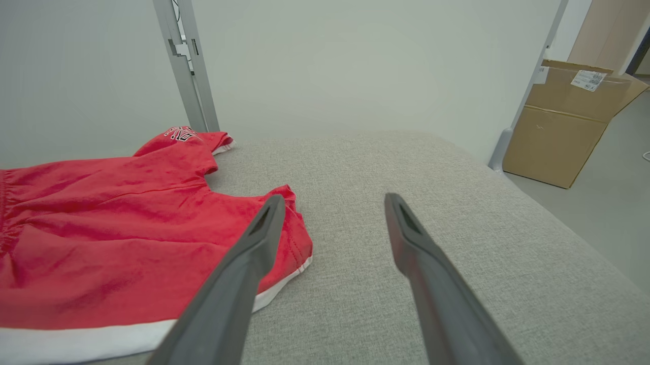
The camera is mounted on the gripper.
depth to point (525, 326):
18.4 cm
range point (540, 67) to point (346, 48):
64.1 cm
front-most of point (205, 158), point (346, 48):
Point (205, 158)
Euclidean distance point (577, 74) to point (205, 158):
115.7 cm
